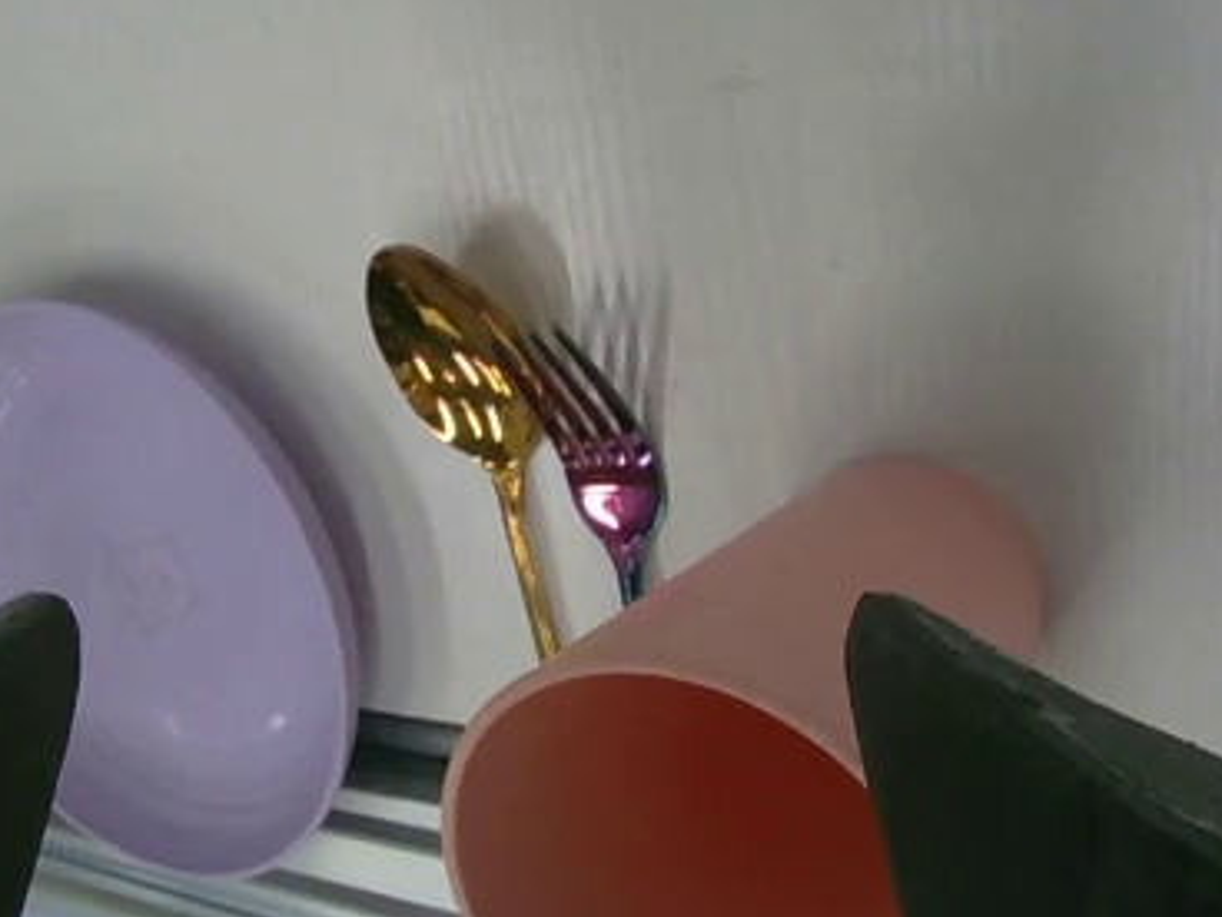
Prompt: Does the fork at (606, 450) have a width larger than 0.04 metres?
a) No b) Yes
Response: a

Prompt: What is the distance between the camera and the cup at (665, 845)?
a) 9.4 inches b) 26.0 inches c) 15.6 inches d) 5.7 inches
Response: a

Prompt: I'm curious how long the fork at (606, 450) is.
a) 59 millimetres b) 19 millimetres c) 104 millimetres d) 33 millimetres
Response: a

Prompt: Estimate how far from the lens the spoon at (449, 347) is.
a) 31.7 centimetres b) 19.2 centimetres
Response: a

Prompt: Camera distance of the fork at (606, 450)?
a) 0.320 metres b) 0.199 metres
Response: a

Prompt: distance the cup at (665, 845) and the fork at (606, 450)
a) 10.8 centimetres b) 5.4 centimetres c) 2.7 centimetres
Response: a

